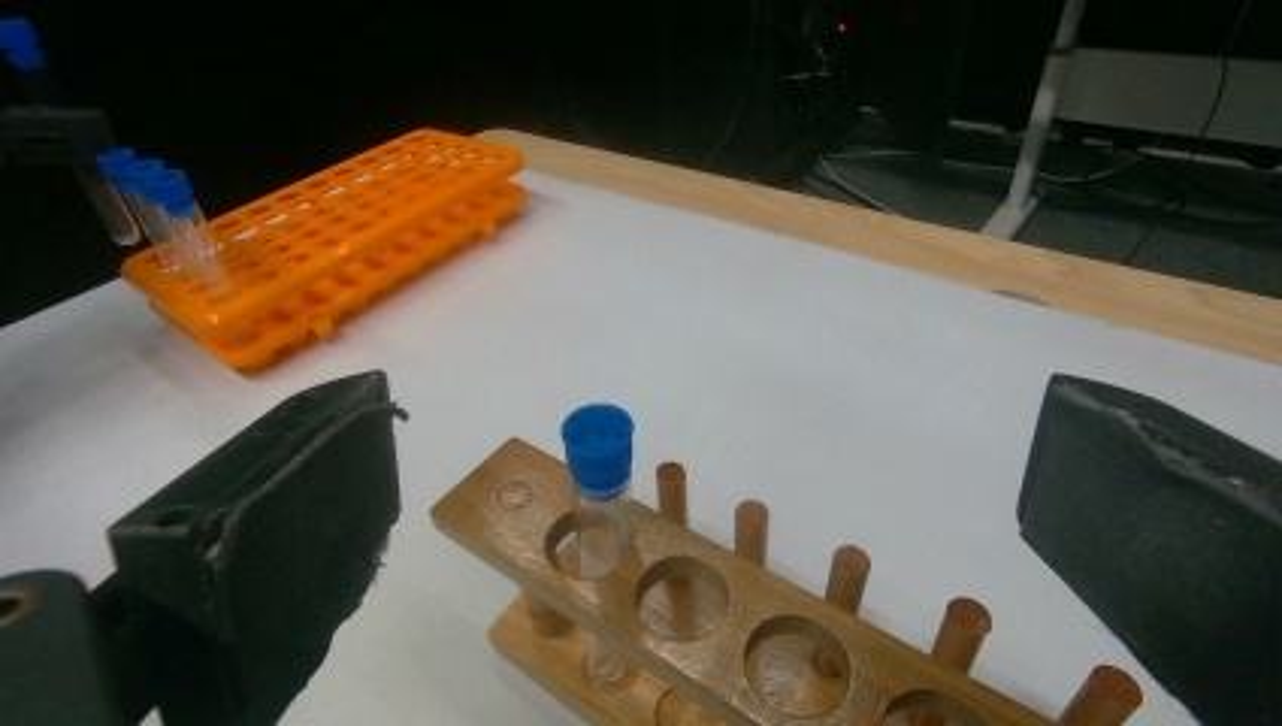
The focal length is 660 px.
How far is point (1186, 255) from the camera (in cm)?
142.0
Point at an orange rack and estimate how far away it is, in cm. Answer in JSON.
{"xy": [340, 234], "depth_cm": 40.5}
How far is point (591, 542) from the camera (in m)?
0.164
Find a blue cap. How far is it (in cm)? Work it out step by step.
Pixel: (600, 428)
Opposite edges: (598, 403), (598, 497)
Size in pixels = 497 - 403 = 94 px
True size ≈ 2.1 cm
Distance from the camera = focal length · true size / size in pixels = 660 · 2.1 / 94 = 14.7 cm
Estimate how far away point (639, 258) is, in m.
0.439
